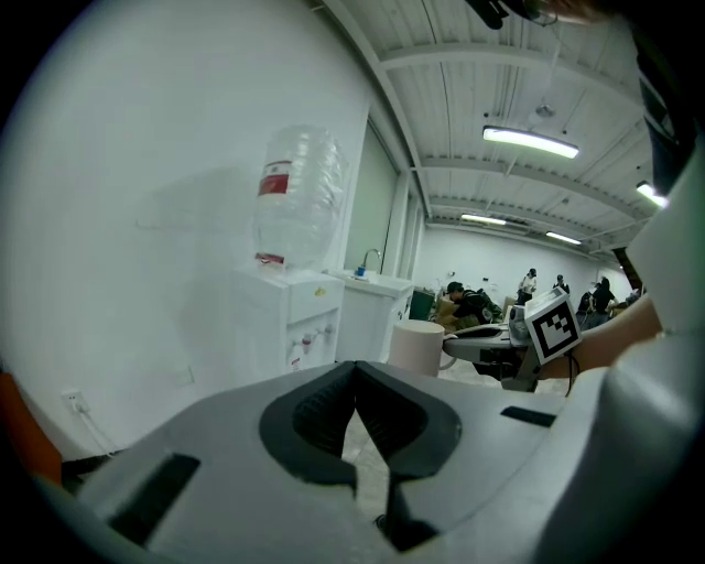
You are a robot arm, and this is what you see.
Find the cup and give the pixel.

(x=420, y=344)

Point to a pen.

I'd need a view that shows the pen, and this one doesn't.

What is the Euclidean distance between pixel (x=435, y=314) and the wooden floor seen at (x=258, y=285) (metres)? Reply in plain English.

I can't answer that: there isn't a wooden floor in the photo.

